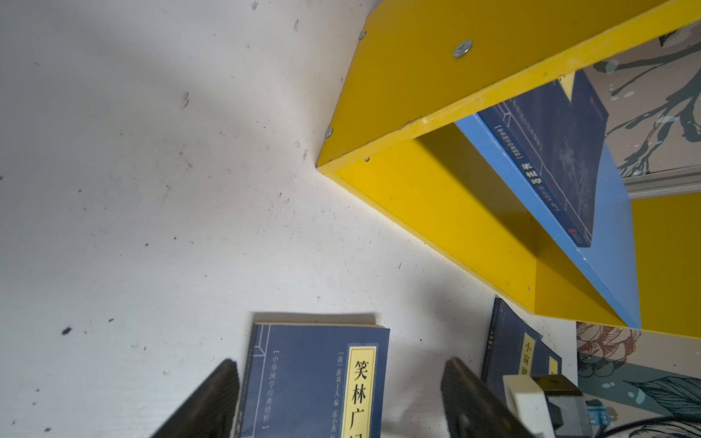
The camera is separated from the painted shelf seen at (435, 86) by 16.2 cm.
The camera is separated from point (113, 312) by 15.2 cm.
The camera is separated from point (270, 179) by 22.2 cm.
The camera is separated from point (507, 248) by 46.7 cm.
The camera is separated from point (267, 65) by 23.0 cm.
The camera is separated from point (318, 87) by 26.2 cm.
